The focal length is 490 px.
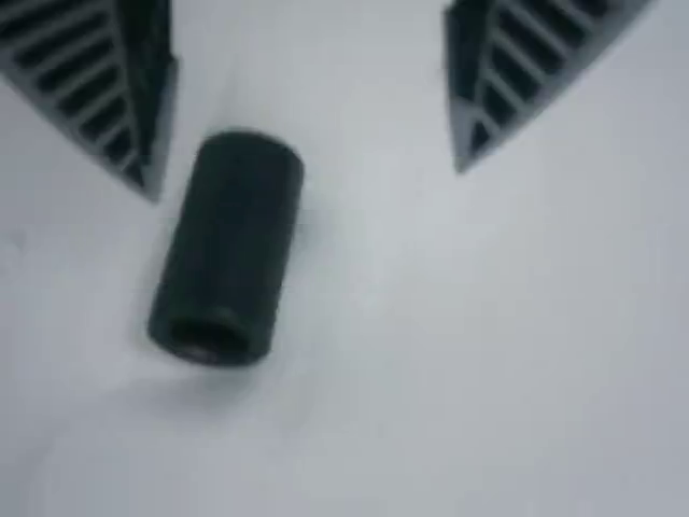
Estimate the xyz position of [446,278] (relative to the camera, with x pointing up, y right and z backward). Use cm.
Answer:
(-1.0, 4.0, -18.1)

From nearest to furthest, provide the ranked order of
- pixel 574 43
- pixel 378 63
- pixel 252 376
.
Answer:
pixel 574 43 → pixel 378 63 → pixel 252 376

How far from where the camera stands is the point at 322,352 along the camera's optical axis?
19.6cm

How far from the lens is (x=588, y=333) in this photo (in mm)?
191

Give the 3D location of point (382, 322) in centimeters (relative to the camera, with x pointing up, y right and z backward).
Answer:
(-2.8, 1.7, -19.0)

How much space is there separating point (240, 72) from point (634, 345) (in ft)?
0.58

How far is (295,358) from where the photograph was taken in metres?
0.20

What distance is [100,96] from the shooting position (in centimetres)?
8.3

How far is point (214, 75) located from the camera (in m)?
0.15

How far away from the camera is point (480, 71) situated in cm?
8.1

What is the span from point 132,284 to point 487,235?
0.13m

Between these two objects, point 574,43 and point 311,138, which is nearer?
point 574,43

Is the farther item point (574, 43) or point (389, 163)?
point (389, 163)

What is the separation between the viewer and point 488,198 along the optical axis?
16.7 cm

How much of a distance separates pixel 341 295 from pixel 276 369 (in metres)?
0.04

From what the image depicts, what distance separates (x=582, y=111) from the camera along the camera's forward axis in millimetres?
153

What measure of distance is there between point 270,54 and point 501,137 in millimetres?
85
